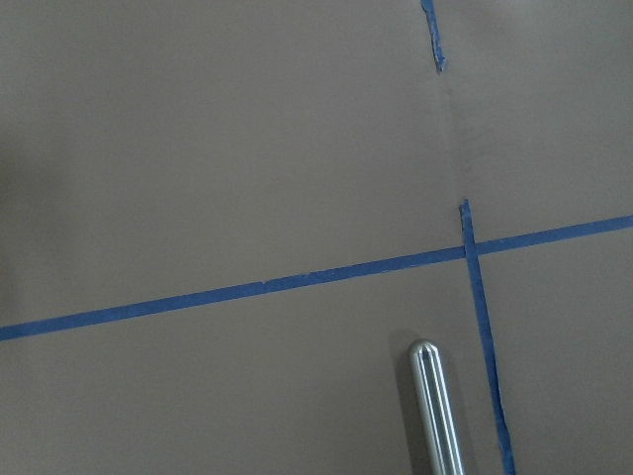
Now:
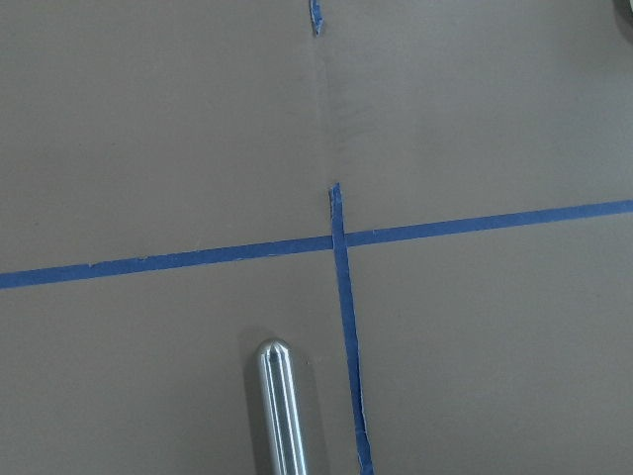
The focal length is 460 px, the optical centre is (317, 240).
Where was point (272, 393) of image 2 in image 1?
[426, 387]
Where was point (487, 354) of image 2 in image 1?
[610, 347]
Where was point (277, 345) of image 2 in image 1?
[427, 345]
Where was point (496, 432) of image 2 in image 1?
[623, 418]
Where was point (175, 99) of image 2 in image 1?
[324, 137]
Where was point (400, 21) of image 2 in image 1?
[511, 53]
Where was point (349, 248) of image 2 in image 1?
[480, 256]
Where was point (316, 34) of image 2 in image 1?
[440, 71]
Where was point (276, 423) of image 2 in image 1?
[431, 413]
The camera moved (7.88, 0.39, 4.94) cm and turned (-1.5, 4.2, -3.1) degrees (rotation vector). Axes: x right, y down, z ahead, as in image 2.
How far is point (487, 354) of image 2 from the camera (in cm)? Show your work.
Same point in image 1: (610, 347)
Lens distortion: small
Without the rotation = (610, 347) rotated by (1.5, -4.2, 3.1) degrees = (558, 344)
Shift in x = 558 - 487 = 71 px
Pixels from centre = 558 - 317 = 241 px
Depth = (focal length * move right - pixels from centre * move ahead) / shift = (460 * 7.88 - 241 * 4.94) / 71 = (3624.8 - 1190.54) / 71 = 2434.26 / 71 = 34.3 cm
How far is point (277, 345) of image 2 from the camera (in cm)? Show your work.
Same point in image 1: (427, 345)
Lens distortion: small
Without the rotation = (427, 345) rotated by (1.5, -4.2, 3.1) degrees = (386, 336)
Shift in x = 386 - 277 = 109 px
Pixels from centre = 386 - 317 = 69 px
Depth = (focal length * move right - pixels from centre * move ahead) / shift = (460 * 7.88 - 69 * 4.94) / 109 = (3624.8 - 340.86) / 109 = 3283.94 / 109 = 30.1 cm
